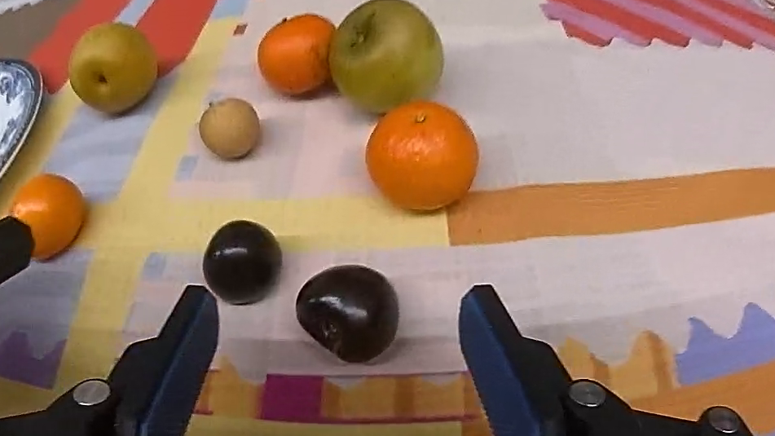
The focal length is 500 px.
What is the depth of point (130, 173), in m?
0.221
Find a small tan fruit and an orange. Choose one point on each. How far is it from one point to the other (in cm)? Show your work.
Small tan fruit: at (230, 128), depth ≈ 20.5 cm
Orange: at (297, 53), depth ≈ 22.2 cm
Gap in the image plane ≈ 4.4 cm
Depth gap = 22.2 - 20.5 = 1.7 cm
Straight-line distance = √(gap in the image plane² + depth gap²) = √(4.4² + 1.7²) = 4.7 cm
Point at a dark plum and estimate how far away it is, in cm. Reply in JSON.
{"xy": [348, 314], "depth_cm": 13.5}
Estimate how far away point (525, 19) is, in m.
0.273
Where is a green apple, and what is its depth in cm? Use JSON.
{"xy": [386, 55], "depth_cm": 19.6}
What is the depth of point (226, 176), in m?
0.212
